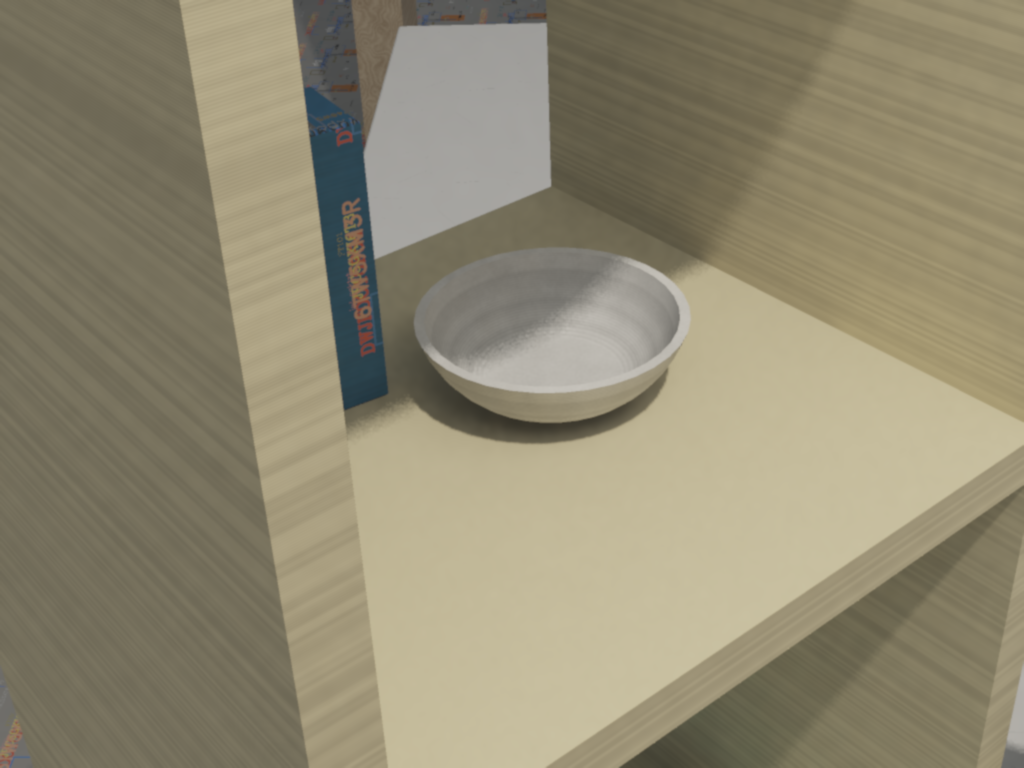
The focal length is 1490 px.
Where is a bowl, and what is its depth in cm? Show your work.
Location: (552, 331)
Opposite edges: (418, 340), (687, 330)
Size in the image = √((687 − 418)² + (340 − 330)²) = 269 px
Real size ≈ 7.6 cm
Distance from the camera = focal length × real size / size in the image = 1490 × 7.6 / 269 = 42.1 cm
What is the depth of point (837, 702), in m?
0.539
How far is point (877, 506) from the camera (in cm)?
39.2
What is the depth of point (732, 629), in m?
0.356
